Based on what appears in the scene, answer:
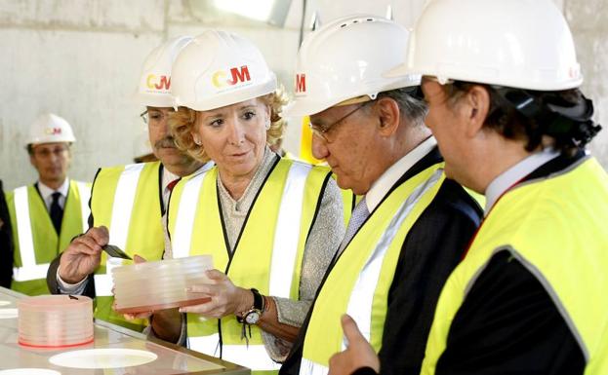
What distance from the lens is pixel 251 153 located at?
3.63 meters

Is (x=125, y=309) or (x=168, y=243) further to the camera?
(x=168, y=243)

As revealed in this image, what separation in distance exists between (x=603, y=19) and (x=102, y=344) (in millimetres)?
4540

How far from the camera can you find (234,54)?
3.71 m

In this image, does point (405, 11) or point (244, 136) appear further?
point (405, 11)

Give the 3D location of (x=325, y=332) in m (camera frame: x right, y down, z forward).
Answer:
(0.06, 0.39, 2.67)

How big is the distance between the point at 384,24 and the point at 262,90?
0.91 m

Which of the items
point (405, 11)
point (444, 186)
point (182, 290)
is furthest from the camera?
point (405, 11)

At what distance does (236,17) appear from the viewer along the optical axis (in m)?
8.23

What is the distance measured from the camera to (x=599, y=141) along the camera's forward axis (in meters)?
6.28

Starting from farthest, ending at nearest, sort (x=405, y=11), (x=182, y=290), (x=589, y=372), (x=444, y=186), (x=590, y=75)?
1. (x=405, y=11)
2. (x=590, y=75)
3. (x=182, y=290)
4. (x=444, y=186)
5. (x=589, y=372)

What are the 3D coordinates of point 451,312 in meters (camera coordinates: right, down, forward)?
(0.30, 0.26, 2.04)

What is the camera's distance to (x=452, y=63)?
215cm

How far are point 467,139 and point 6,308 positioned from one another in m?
1.86

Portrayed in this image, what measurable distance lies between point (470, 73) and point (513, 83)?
0.09 meters

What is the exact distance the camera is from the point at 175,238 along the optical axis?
381cm

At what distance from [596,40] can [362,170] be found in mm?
4034

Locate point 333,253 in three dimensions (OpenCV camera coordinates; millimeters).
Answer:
(101, 228, 3412)

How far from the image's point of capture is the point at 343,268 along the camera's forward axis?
2686 mm

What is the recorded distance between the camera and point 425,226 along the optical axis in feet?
8.01

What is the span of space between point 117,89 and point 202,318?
4.90 m

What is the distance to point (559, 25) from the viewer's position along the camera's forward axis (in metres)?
2.15
